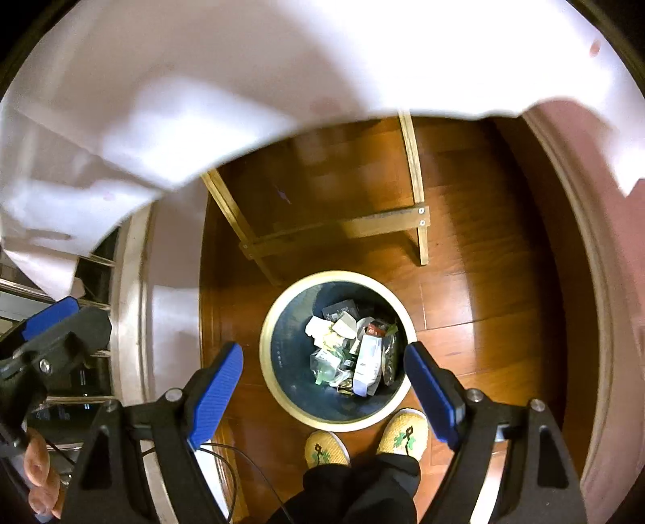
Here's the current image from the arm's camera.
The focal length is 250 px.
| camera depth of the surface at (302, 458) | 55.6 cm |
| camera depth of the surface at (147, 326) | 45.7 cm |
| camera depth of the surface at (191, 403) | 6.9 cm |
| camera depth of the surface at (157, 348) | 47.6 cm |
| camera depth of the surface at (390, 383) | 39.7 cm |
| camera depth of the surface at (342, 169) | 68.9 cm |
